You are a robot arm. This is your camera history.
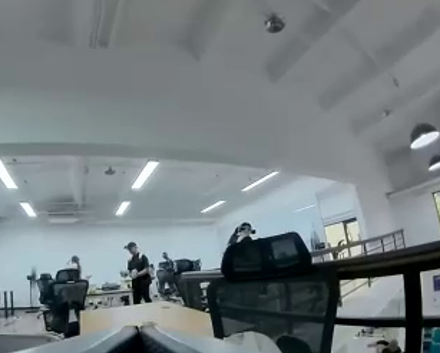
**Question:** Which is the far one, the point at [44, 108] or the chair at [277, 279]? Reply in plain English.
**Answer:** I think the point at [44, 108].

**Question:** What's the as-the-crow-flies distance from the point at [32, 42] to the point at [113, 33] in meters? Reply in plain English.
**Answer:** Looks like 0.89m.

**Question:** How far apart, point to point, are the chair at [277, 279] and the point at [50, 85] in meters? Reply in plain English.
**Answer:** Best guess: 2.31m.

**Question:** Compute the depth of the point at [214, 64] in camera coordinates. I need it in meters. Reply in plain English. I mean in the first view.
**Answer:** That's 2.94m.

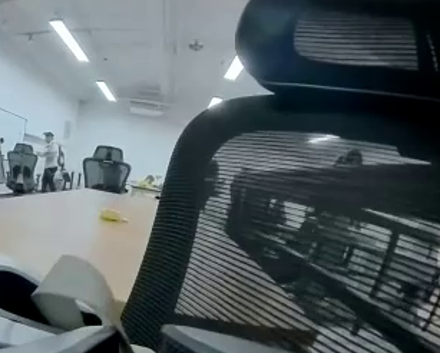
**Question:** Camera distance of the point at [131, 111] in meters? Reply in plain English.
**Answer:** It's about 5.06m away.

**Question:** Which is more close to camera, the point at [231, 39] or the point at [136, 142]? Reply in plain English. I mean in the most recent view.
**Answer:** The point at [231, 39] is in front.

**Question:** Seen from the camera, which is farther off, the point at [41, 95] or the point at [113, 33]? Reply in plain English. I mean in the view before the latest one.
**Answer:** The point at [113, 33] is further away.

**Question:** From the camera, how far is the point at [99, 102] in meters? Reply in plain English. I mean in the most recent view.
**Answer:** Estimated at 4.95m.

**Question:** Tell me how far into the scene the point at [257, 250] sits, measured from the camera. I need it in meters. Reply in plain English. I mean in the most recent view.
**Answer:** About 0.19m from the camera.

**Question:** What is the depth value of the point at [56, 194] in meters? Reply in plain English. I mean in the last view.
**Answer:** The depth is 0.81m.

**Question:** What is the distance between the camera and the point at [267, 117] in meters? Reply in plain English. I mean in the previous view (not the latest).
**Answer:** Estimated at 3.14m.

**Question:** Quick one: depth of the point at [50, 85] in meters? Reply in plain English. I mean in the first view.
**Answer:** Around 1.59m.

